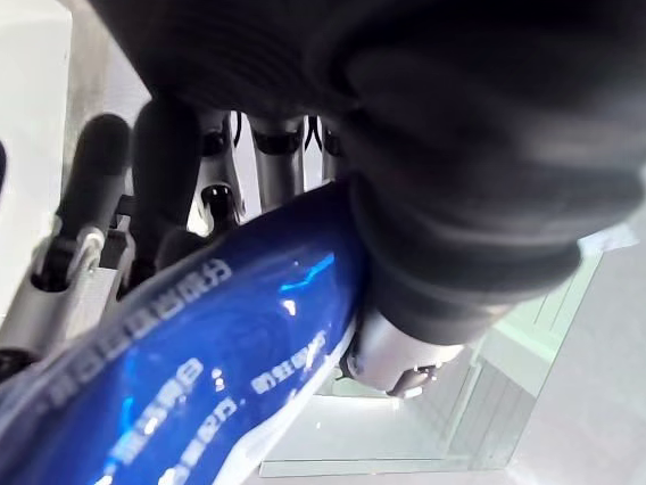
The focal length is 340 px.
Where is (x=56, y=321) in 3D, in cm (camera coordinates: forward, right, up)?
(8.2, -6.3, -1.9)

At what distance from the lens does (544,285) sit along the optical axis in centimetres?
6.9

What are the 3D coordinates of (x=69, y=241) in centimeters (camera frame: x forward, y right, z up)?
(9.4, -6.7, 0.0)

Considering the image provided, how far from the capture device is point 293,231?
0.072 metres

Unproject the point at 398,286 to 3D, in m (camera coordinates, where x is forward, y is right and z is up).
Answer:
(0.075, 0.017, -0.010)

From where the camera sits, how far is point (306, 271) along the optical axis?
0.075 metres

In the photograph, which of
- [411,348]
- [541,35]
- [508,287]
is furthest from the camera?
[411,348]

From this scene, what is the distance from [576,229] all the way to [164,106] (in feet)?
0.312

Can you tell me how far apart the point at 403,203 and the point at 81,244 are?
3.38 inches

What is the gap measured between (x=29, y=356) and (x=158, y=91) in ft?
0.217

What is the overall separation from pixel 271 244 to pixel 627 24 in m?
0.065

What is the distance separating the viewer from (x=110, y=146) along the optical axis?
0.114m

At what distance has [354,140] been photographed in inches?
2.61

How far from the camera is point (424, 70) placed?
0.181 feet

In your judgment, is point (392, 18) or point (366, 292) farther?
point (366, 292)

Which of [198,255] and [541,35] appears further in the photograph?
[198,255]

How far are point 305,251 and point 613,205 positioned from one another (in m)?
0.056

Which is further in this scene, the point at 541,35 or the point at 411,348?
the point at 411,348

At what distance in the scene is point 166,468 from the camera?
5.7 centimetres

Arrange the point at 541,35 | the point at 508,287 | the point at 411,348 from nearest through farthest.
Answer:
1. the point at 541,35
2. the point at 508,287
3. the point at 411,348

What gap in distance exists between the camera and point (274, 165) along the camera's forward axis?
0.421ft

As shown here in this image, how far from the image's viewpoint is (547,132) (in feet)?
0.179

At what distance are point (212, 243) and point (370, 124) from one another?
0.039 meters
